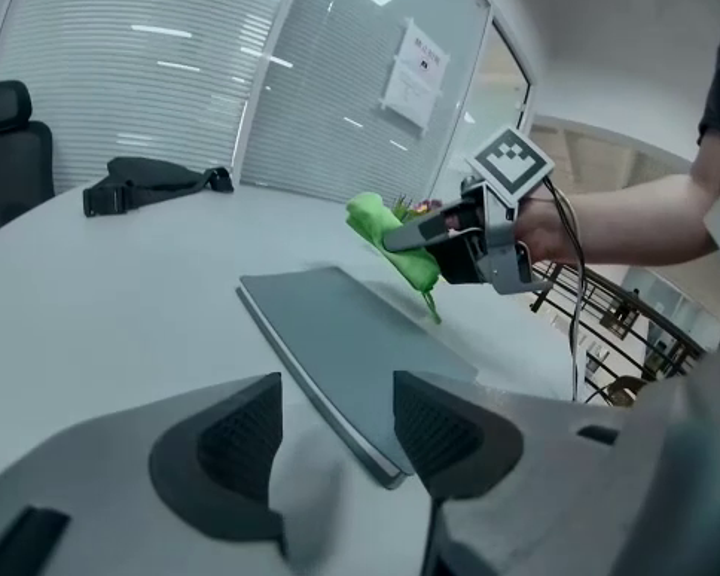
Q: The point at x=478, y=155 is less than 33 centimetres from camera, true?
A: yes
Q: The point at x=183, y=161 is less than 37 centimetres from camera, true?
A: no
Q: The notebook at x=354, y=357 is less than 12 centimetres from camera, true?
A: no
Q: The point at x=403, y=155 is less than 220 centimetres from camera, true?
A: yes
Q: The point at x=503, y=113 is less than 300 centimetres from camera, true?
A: yes
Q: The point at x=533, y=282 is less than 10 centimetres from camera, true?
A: no
